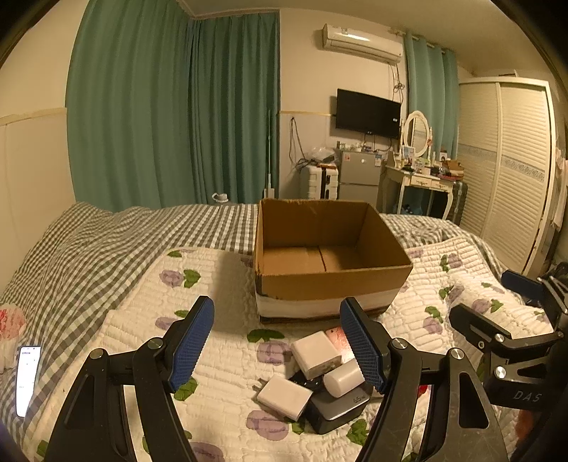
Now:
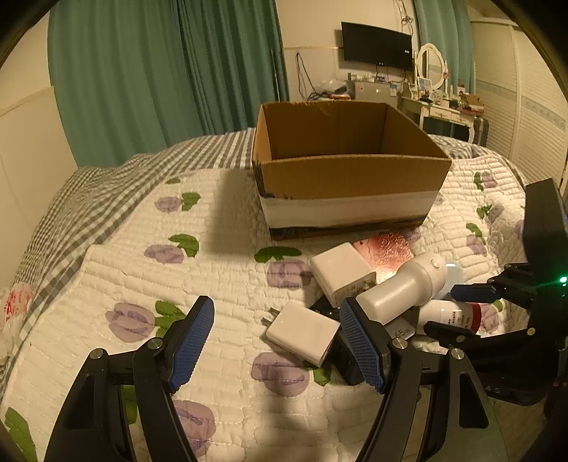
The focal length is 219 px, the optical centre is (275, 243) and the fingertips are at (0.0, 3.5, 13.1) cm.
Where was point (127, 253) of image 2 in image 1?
[142, 323]
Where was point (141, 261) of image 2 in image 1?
[155, 332]
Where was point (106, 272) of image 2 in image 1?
[126, 338]
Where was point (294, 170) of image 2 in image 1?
[285, 280]
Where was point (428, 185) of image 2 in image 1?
[391, 286]
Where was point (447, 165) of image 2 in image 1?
[408, 271]
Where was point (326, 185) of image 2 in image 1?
[308, 292]
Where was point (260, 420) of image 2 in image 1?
[254, 456]
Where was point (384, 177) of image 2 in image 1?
[354, 286]
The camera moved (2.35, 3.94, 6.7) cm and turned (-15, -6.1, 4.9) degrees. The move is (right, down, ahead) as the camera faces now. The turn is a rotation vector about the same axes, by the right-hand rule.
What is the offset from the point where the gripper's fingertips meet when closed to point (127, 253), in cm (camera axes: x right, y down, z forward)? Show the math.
In image 1: (142, 323)
Lens distortion: large, but it mostly cancels out here
With the camera's turn undone = (142, 323) rotated by (15, 6.1, -4.9) degrees = (183, 269)
Parallax in x = 183 − 127 = 56 px
Pixels from centre = 183 − 275 = -92 px
Depth = (focal length × move right − pixels from centre × move ahead) ÷ parallax = (219 × 2.35 − (-92) × 6.7) ÷ 56 = (514.65 − (-616.4)) ÷ 56 = 1131.05 ÷ 56 = 20.2 cm
Right of the camera ≈ -16.4 cm
Down from the camera ≈ 1.2 cm
Offset = (right, down, depth) − fingertips = (-16.4, 1.2, 20.2) − (0.0, 3.5, 13.1) = (-16.4, -2.3, 7.1) cm
Is that point where the fingertips would close? no
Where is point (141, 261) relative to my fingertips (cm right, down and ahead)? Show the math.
In image 1: (155, 332)
Lens distortion: large, but it mostly cancels out here
With the camera's turn undone = (155, 332) rotated by (15, 6.1, -4.9) degrees = (195, 275)
Parallax in x = 195 − 141 = 54 px
Pixels from centre = 195 − 275 = -80 px
Depth = (focal length × move right − pixels from centre × move ahead) ÷ parallax = (219 × 2.35 − (-80) × 6.7) ÷ 54 = (514.65 − (-536)) ÷ 54 = 1050.65 ÷ 54 = 19.5 cm
Right of the camera ≈ -13.9 cm
Down from the camera ≈ 1.9 cm
Offset = (right, down, depth) − fingertips = (-13.9, 1.9, 19.5) − (0.0, 3.5, 13.1) = (-13.9, -1.6, 6.4) cm
Is that point where the fingertips would close? no
